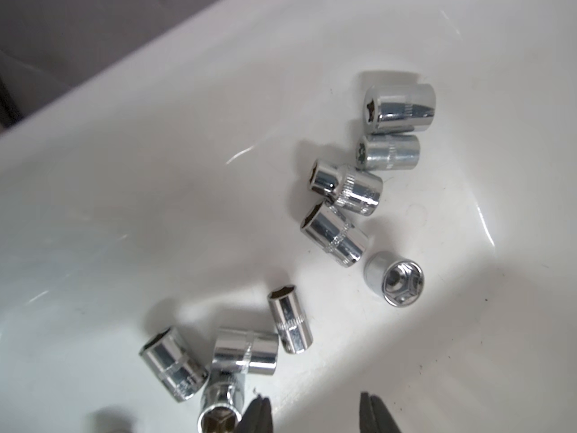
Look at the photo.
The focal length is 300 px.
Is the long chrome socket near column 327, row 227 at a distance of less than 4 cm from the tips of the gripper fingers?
No
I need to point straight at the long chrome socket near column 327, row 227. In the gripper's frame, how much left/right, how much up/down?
0.4 cm to the right and 3.9 cm up
